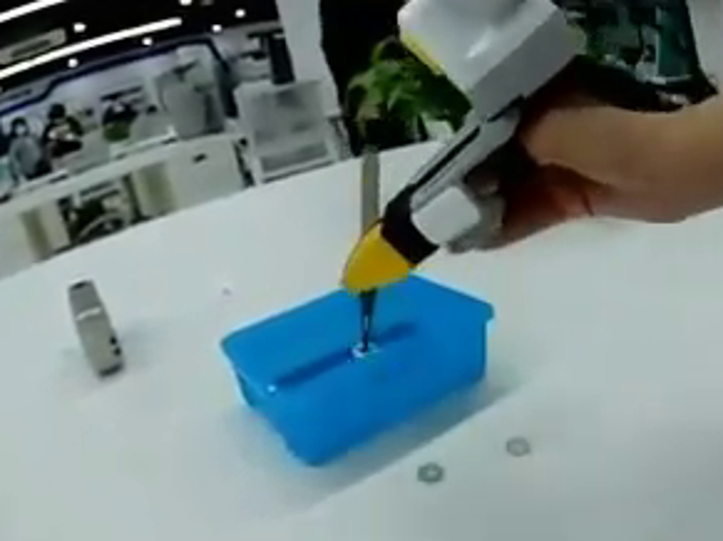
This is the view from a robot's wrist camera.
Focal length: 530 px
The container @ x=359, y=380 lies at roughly one foot from the camera.
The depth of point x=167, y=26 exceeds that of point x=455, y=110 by fourteen feet.
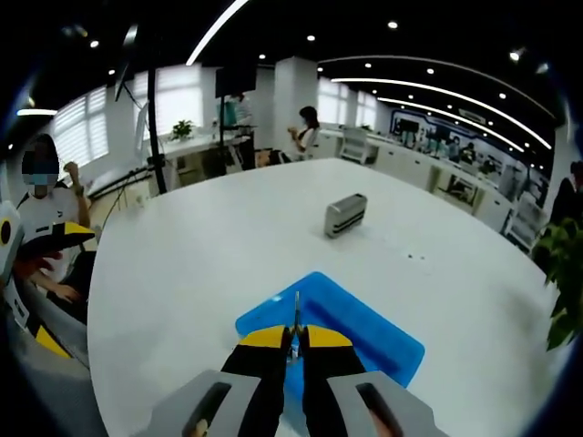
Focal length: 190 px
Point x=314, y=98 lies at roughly twelve feet from the camera.
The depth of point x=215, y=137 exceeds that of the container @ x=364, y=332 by six feet.
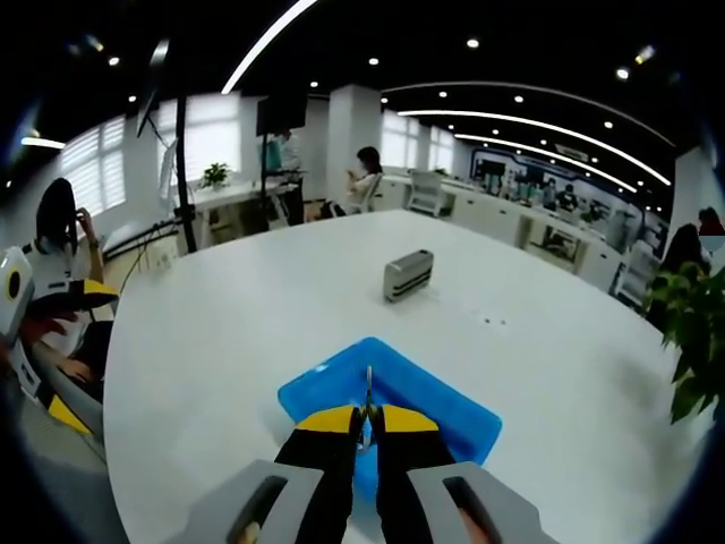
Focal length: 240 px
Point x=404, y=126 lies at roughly sixteen feet from the camera.
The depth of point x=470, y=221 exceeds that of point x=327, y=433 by eight feet.
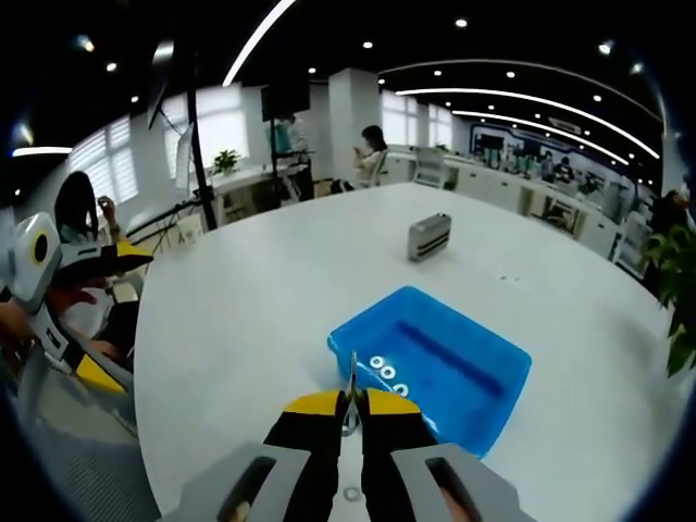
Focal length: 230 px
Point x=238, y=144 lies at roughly eleven feet from the camera.
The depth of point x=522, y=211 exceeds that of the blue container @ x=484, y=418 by six feet.
